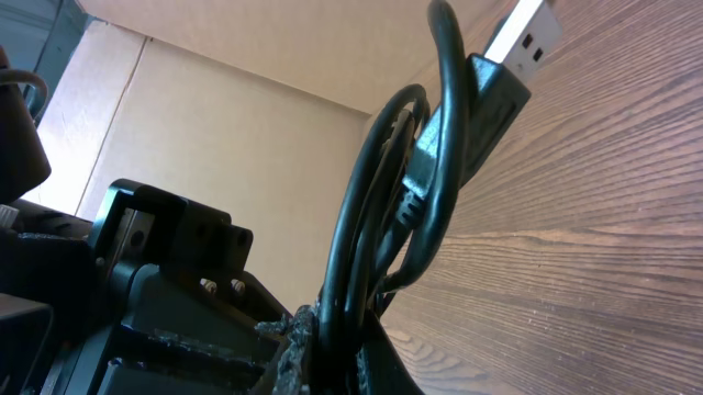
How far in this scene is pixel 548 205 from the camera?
1.245 ft

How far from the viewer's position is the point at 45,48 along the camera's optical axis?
3026mm

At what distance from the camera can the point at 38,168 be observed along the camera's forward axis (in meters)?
0.156

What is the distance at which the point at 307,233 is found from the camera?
1038mm

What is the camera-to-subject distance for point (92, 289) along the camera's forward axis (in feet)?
0.405

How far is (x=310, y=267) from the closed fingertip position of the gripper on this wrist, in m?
0.958

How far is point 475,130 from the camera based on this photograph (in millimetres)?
84

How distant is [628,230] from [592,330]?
0.091 metres

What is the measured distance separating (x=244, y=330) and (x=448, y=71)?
100 millimetres

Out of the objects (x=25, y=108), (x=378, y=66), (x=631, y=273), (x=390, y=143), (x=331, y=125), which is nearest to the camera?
(x=390, y=143)

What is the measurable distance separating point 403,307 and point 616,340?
368 millimetres

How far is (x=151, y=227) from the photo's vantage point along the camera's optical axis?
5.43 inches

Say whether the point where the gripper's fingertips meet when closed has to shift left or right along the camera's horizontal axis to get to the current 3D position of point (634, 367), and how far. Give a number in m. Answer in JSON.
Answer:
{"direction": "right", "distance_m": 0.218}

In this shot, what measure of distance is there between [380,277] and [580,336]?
0.319 metres

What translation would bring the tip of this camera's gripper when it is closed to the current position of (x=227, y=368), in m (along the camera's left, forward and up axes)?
(0.040, 0.024, -0.023)

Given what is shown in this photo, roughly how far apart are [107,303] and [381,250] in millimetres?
98

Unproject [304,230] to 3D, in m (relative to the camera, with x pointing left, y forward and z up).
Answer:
(0.127, 1.036, -0.102)

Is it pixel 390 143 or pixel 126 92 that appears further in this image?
pixel 126 92

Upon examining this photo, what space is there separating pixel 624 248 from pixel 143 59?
112.7cm

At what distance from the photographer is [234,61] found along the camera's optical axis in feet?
3.030

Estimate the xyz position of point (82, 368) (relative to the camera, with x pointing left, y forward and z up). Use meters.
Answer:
(0.086, 0.114, -0.056)

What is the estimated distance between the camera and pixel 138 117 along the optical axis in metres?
0.950

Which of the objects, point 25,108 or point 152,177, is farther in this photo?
point 152,177

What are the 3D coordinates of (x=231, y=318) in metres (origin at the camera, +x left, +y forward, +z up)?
(0.039, 0.118, -0.041)

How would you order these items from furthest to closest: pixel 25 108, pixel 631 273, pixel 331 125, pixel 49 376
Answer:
1. pixel 331 125
2. pixel 631 273
3. pixel 25 108
4. pixel 49 376

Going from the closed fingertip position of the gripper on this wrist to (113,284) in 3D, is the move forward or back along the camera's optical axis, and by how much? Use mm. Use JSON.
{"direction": "forward", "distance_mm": 27}

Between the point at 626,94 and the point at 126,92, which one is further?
the point at 126,92
